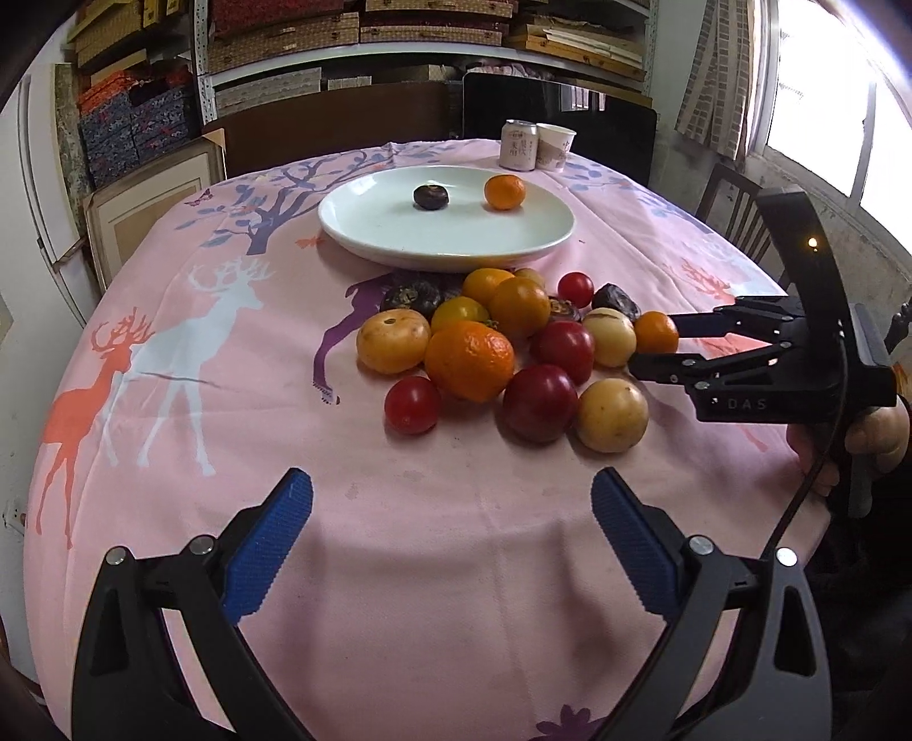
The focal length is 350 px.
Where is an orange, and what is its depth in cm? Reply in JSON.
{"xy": [467, 358], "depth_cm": 16.3}
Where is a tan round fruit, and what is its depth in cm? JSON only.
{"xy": [613, 412], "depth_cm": 15.6}
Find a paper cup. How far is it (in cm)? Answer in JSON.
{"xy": [556, 140], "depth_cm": 48.6}
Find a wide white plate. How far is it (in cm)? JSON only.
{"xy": [371, 214], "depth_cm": 34.3}
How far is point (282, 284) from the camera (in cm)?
26.8
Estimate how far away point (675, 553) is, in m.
0.062
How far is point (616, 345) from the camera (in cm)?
20.1
